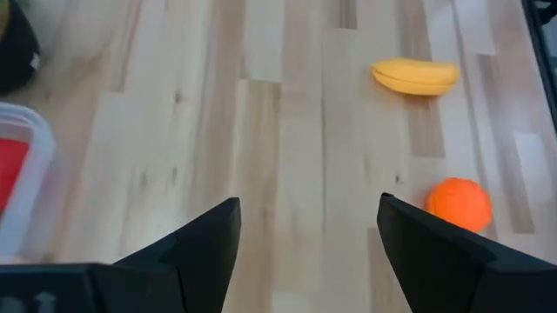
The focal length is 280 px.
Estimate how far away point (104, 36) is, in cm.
29.0
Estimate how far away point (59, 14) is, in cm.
29.2
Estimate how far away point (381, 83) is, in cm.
31.2
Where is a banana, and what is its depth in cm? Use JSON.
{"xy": [416, 76], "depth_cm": 28.6}
